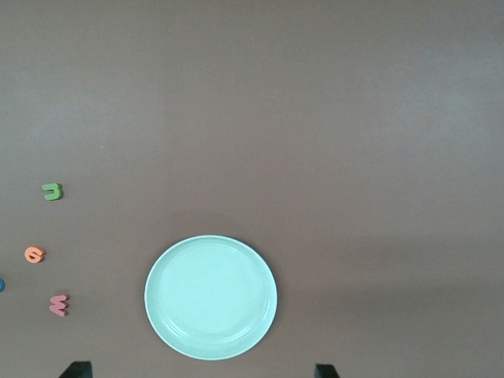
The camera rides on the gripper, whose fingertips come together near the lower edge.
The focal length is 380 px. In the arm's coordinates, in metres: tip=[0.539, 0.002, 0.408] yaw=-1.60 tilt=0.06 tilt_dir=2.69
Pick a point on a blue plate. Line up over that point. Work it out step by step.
Blue plate: pixel (211, 291)
Going straight down, the gripper lands at: (227, 229)
Gap right in the image ~ -0.027 m
Gap up in the image ~ -0.097 m
Image right, in the arm's axes = (cos(yaw), sin(yaw)) = (cos(-1.60), sin(-1.60)) = (-0.029, -1.000)
Image up, in the arm's axes = (-sin(yaw), cos(yaw)) = (1.000, -0.029)
Move = gap right * image right + gap up * image up = -0.027 * (-0.029, -1.000) + (-0.097) * (1.000, -0.029) = (-0.096, 0.030) m
Goal = tip + move = (0.539, 0.002) + (-0.096, 0.030) = (0.443, 0.032) m
Distance to move = sqrt((-0.096)**2 + 0.030**2) = 0.101 m
Lined up before moving (within 0.02 m)? 0.101 >= 0.02, so no
